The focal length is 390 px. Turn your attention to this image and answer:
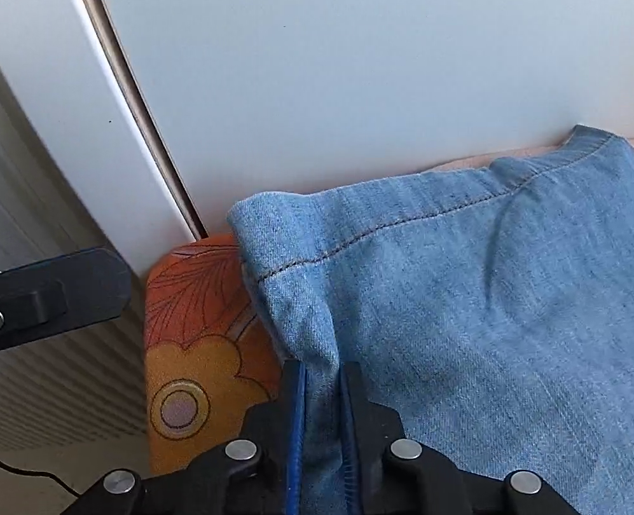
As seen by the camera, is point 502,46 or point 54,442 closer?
point 502,46

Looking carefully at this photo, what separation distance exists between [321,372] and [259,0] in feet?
0.400

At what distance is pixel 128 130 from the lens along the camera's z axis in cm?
12.8

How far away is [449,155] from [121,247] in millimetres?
164

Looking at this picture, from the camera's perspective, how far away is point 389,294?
0.415 ft

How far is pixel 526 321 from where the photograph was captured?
115mm

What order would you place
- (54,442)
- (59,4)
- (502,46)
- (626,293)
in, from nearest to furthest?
(59,4), (626,293), (502,46), (54,442)

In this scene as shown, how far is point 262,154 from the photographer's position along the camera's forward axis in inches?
6.27

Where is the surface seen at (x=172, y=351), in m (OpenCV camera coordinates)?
(-0.055, 0.035, 0.138)

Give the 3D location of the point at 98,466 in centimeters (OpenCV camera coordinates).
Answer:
(-55.2, 51.9, 76.9)

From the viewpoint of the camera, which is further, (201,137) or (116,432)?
(116,432)

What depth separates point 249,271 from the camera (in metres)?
0.130

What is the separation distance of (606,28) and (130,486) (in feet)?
0.869

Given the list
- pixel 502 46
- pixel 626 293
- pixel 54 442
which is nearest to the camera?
pixel 626 293

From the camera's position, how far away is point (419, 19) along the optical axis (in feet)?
0.417

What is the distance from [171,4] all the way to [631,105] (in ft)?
0.877

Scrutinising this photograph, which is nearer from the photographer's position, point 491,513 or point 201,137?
point 491,513

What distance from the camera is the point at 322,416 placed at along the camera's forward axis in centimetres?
10.6

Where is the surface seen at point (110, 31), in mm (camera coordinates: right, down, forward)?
(-69, -76, 102)

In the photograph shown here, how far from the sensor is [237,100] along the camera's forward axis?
5.41 inches

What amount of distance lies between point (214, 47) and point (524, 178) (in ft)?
0.448

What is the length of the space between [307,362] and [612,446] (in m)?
0.100

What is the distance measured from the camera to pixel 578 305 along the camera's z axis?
117 mm
